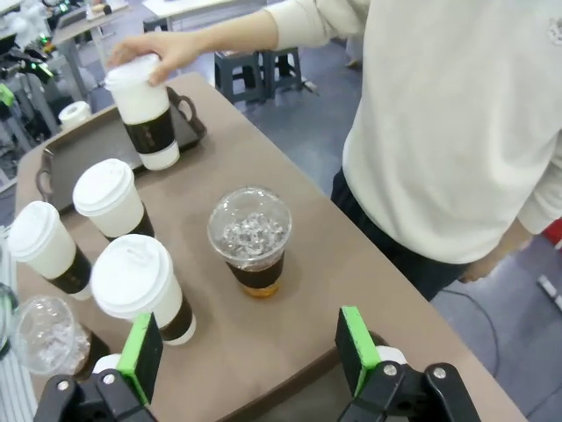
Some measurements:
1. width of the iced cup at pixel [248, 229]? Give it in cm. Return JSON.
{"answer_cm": 8.3}
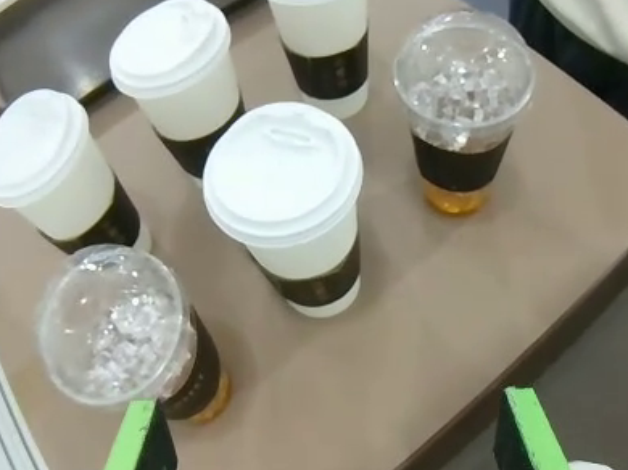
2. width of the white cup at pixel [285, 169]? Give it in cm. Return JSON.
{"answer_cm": 8.0}
